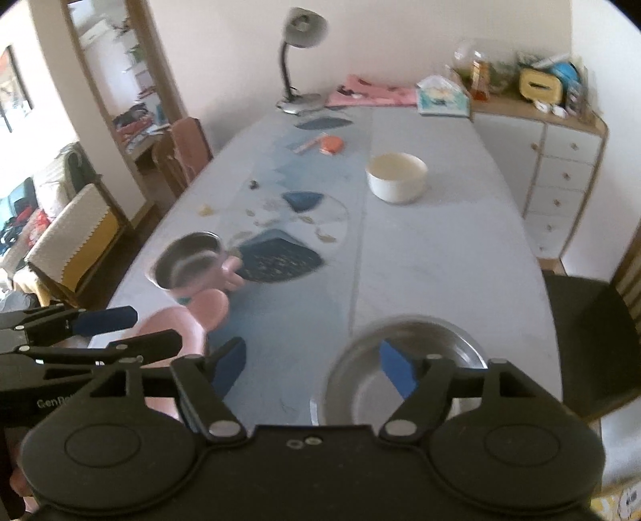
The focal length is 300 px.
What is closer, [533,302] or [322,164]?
[533,302]

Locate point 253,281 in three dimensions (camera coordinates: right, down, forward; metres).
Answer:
(-0.096, 0.015, 0.467)

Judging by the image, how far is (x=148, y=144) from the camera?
3.010 meters

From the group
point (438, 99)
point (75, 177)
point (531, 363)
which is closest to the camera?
point (531, 363)

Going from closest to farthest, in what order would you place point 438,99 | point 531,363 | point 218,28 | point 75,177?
point 531,363
point 438,99
point 218,28
point 75,177

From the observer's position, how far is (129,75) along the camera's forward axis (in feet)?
7.777

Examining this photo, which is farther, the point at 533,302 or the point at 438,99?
the point at 438,99

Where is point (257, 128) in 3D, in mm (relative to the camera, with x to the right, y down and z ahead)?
(-197, -499, 938)

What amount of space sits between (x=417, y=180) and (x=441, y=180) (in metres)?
0.114

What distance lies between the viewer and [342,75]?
1.047 m

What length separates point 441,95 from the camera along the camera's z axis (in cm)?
73.1

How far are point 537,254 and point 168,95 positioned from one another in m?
3.217

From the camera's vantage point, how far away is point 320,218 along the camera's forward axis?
539mm

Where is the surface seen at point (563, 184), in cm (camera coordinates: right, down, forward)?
(96.8, -34.2, 82.4)

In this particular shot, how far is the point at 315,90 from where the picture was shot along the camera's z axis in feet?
3.676

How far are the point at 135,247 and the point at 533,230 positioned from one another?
2.435 m

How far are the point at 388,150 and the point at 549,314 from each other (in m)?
0.519

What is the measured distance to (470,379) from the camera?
7.9 cm

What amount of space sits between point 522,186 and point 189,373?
1218mm

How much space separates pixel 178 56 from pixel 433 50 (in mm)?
1139

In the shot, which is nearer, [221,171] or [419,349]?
[419,349]

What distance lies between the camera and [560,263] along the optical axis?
1096 mm

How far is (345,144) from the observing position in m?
0.727
